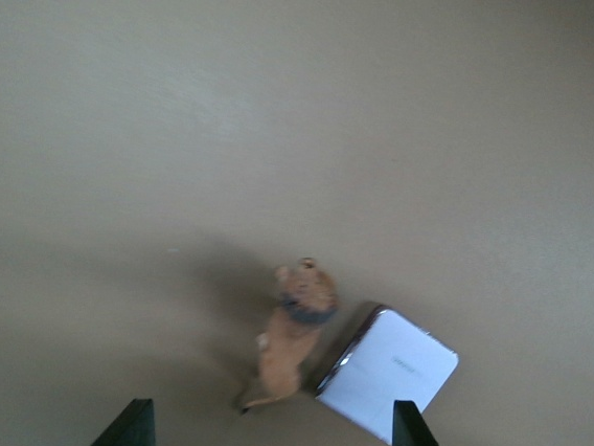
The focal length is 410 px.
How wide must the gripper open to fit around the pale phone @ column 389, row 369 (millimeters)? 78 mm
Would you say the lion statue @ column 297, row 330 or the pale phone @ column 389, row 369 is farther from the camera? the pale phone
